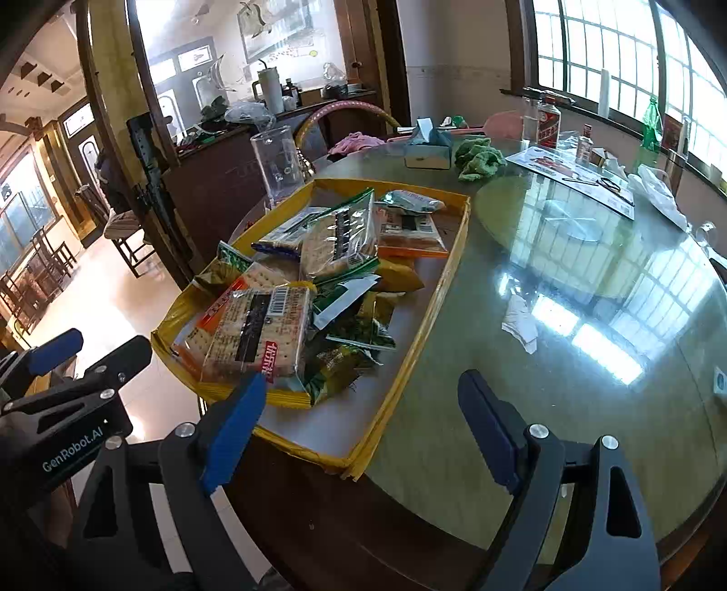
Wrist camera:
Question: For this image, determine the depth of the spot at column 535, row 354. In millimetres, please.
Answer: 227 millimetres

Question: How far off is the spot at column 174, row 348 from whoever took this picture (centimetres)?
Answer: 22.2 centimetres

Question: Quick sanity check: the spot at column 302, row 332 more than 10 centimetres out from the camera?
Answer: yes

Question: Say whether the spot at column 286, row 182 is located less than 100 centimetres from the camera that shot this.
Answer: yes

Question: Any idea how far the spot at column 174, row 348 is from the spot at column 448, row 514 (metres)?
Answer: 0.276 metres

